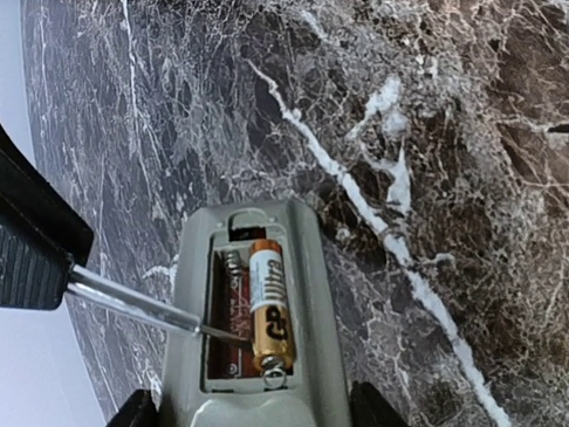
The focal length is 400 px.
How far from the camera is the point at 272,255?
0.114 m

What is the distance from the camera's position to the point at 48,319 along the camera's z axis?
0.477 m

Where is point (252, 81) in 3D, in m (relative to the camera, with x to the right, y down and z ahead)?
(-0.013, -0.057, 0.166)

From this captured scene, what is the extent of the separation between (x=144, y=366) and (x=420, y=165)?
283 millimetres

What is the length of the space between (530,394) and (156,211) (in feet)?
0.729

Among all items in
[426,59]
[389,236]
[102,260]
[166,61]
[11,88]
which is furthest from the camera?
[11,88]

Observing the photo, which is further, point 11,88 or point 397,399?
point 11,88

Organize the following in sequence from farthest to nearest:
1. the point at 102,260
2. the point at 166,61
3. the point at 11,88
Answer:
1. the point at 11,88
2. the point at 102,260
3. the point at 166,61

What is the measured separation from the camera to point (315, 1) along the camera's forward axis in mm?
136

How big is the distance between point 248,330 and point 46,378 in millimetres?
506

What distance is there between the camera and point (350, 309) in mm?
149

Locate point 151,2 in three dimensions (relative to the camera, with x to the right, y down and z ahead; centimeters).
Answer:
(-8.1, -13.2, 21.7)

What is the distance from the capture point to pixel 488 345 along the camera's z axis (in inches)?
4.37

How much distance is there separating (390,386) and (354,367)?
1.7 centimetres

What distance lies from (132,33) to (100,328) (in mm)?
295

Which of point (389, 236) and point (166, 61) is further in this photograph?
point (166, 61)

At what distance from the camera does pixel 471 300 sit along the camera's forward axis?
0.114m

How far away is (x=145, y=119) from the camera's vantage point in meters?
0.239

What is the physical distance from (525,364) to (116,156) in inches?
11.07

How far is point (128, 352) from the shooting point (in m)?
0.328

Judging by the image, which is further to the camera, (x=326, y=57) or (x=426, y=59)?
(x=326, y=57)

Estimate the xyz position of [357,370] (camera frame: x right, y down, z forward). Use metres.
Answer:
(0.030, 0.062, 0.149)

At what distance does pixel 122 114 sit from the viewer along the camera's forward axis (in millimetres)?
264
